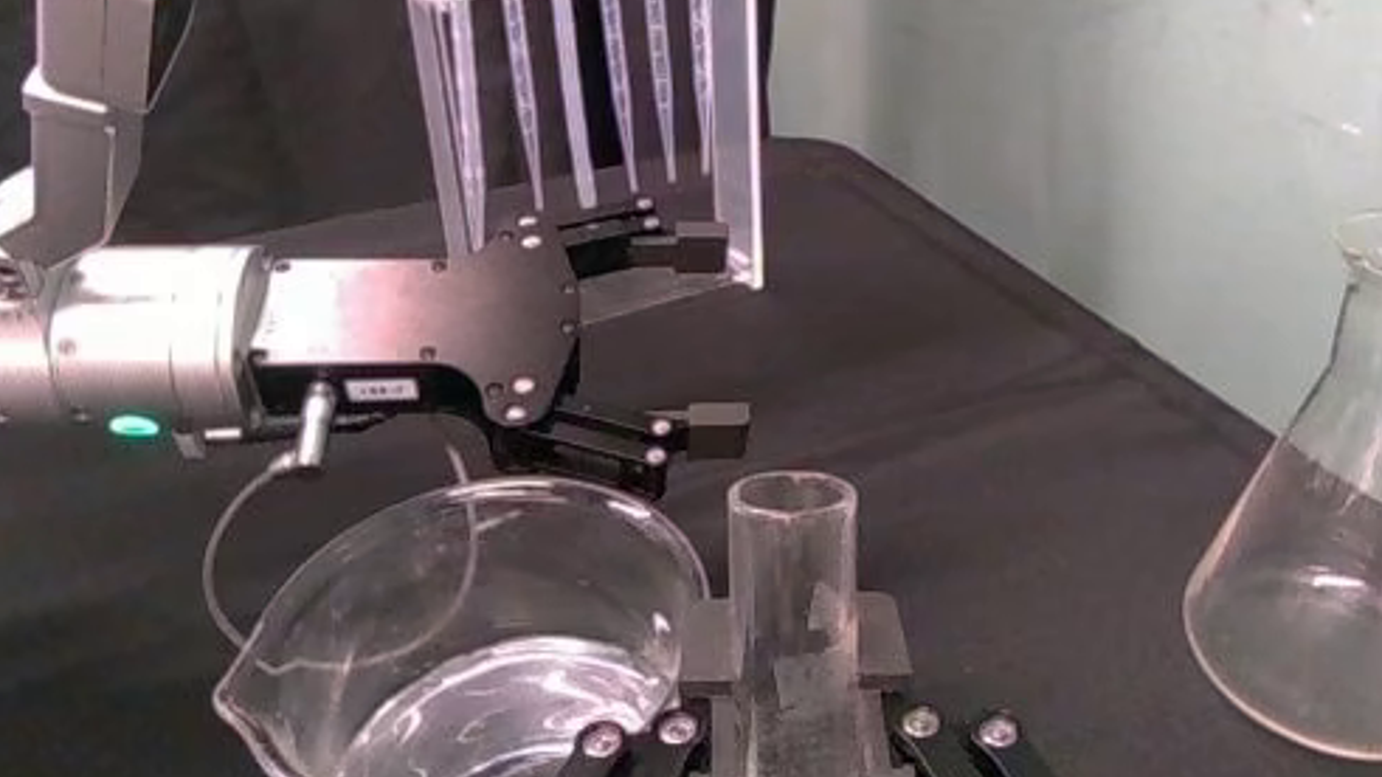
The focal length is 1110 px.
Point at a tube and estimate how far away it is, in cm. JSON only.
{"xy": [789, 634], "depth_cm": 14.8}
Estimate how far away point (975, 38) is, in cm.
110.5
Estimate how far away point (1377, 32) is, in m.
0.671
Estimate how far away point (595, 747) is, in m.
0.143
